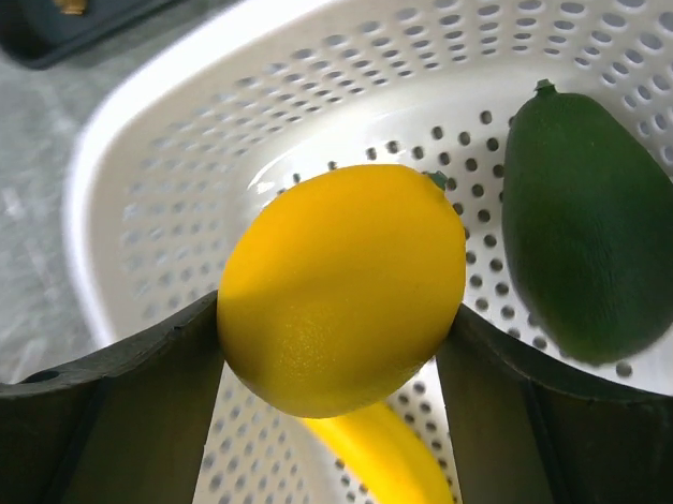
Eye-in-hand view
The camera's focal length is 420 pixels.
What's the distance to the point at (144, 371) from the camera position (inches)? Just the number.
3.4
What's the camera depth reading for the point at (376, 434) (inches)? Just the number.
8.2
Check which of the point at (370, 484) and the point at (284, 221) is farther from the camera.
point at (370, 484)
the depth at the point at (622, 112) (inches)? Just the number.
6.1
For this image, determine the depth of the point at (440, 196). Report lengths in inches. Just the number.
4.5
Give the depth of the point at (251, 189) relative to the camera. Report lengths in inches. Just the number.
9.1
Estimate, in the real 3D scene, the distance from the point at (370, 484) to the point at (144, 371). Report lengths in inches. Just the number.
6.4
